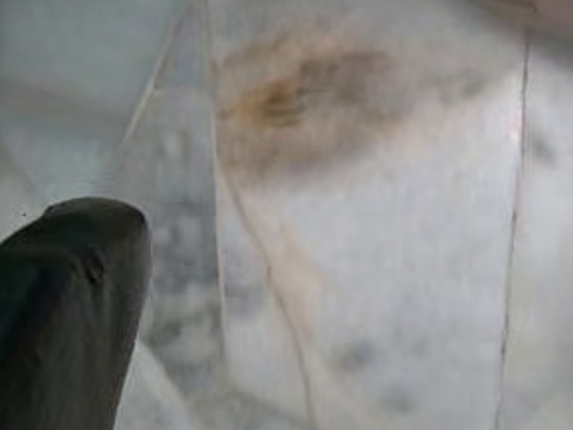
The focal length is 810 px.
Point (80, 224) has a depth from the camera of 0.088 metres.
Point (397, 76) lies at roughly 0.635 metres from the camera.
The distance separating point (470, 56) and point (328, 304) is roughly 0.230 metres.
